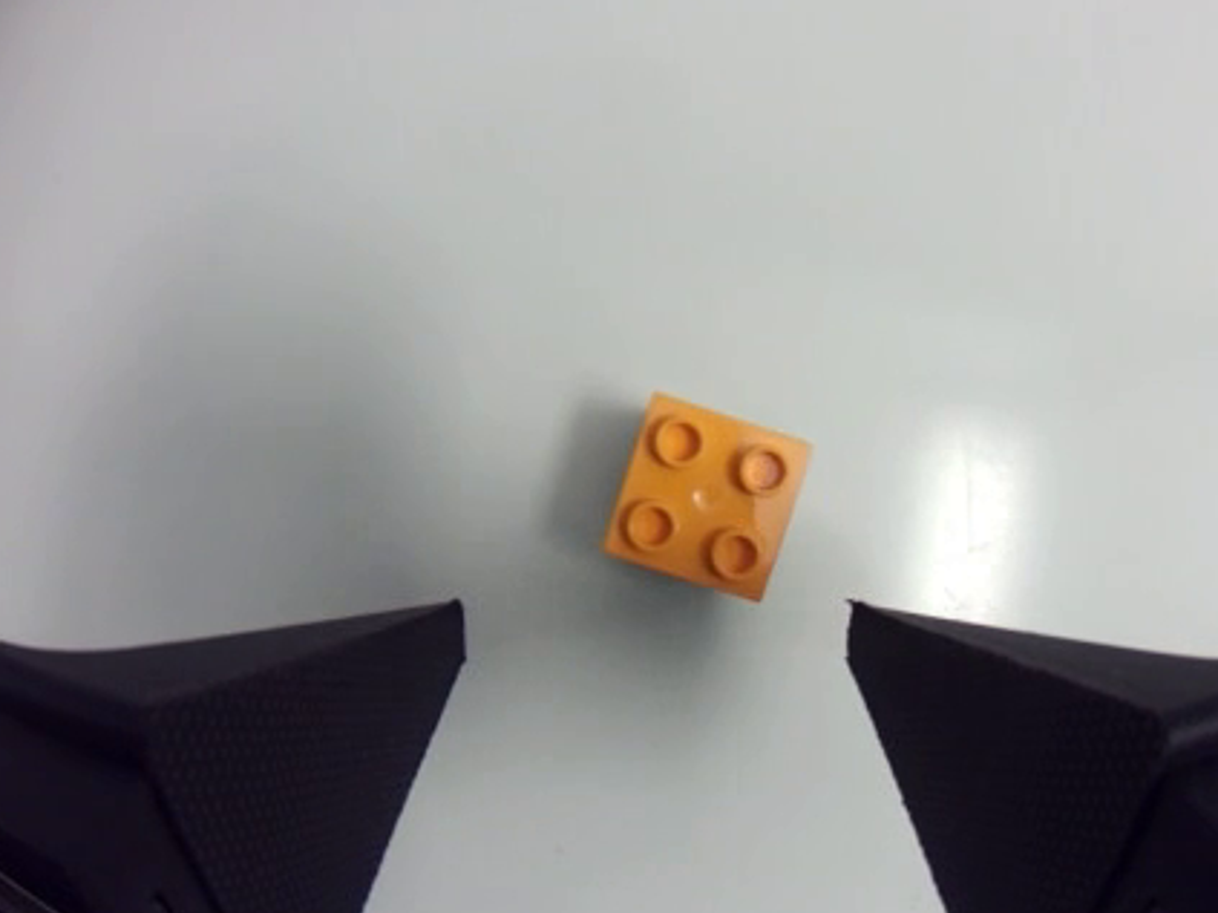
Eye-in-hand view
* **the orange duplo brick breadth:** 3.1 cm
